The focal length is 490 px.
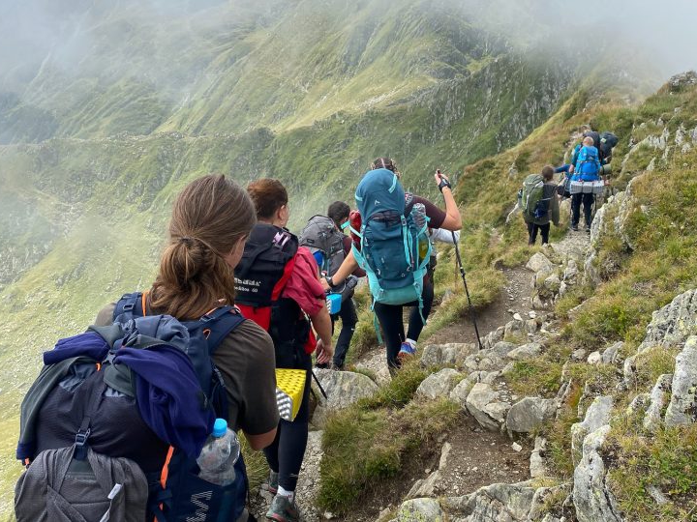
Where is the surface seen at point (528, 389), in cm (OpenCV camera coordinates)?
(259, 185, 681)

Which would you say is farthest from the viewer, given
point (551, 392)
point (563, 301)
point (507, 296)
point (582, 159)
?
point (582, 159)

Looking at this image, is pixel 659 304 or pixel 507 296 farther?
pixel 507 296

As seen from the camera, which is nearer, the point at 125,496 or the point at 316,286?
the point at 125,496

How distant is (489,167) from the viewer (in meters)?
34.3

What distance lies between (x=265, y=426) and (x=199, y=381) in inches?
31.4

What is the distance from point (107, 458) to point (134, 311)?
3.23 ft

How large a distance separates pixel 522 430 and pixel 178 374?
5010 mm

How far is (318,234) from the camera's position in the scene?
8.89m

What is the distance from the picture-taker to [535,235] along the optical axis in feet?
57.6

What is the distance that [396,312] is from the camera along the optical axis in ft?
26.5

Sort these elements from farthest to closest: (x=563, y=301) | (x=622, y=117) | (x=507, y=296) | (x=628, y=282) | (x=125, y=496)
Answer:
(x=622, y=117) > (x=507, y=296) > (x=563, y=301) > (x=628, y=282) > (x=125, y=496)

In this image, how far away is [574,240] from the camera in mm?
16988

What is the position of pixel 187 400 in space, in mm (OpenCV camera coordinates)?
(-861, 754, 2700)

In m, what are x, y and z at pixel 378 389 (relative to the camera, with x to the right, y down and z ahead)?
(0.53, 2.19, 8.28)

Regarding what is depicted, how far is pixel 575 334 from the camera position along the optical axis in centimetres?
782

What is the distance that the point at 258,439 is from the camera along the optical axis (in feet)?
12.0

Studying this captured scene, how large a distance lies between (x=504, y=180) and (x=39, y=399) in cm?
3010

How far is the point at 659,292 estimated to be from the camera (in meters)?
7.62

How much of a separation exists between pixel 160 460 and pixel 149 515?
1.14 feet

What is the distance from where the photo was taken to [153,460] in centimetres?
278

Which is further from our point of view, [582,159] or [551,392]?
[582,159]

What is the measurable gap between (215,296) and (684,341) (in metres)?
5.36
